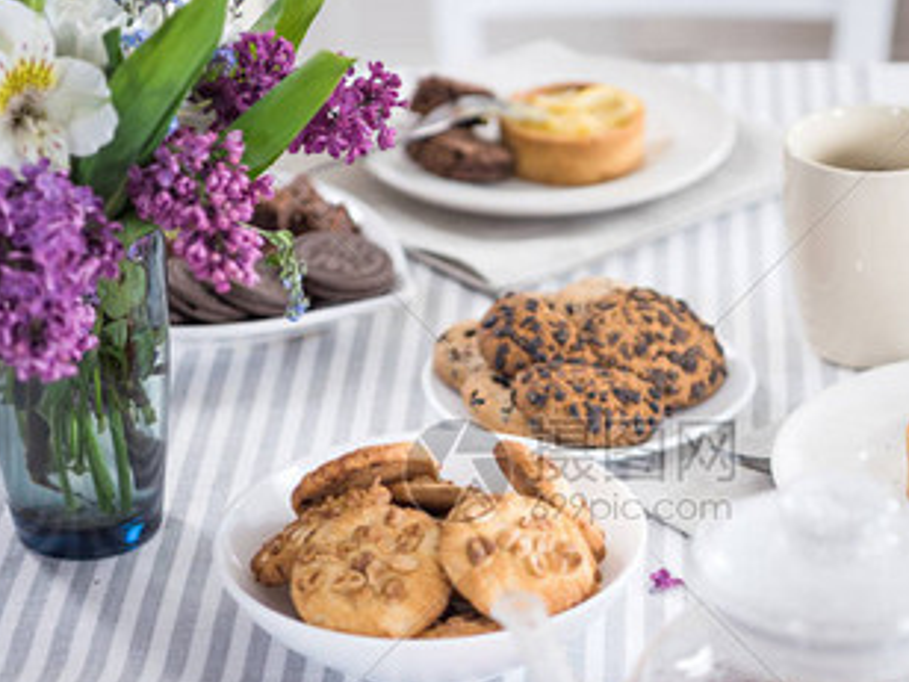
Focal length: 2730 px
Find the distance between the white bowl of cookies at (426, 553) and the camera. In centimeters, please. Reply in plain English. Looking through the camera, the white bowl of cookies at (426, 553) is about 96.4 centimeters away.
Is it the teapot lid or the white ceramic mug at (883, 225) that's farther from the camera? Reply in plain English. Seen from the camera, of the teapot lid and the white ceramic mug at (883, 225) the further one is the white ceramic mug.
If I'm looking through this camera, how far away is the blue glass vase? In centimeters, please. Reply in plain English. The scene depth at the blue glass vase is 102.5 centimeters.
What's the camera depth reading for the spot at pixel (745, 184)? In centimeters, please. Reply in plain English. In this image, the depth of the spot at pixel (745, 184) is roughly 137.7 centimeters.
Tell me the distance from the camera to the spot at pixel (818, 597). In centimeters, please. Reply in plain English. The image puts the spot at pixel (818, 597) at a depth of 80.8 centimeters.
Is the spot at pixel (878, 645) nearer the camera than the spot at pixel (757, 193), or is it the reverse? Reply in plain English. Of the spot at pixel (878, 645) and the spot at pixel (757, 193), the camera is closer to the spot at pixel (878, 645).
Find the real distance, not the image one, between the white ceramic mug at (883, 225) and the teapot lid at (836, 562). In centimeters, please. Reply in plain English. Measured point to point, the white ceramic mug at (883, 225) and the teapot lid at (836, 562) are 37.8 centimeters apart.
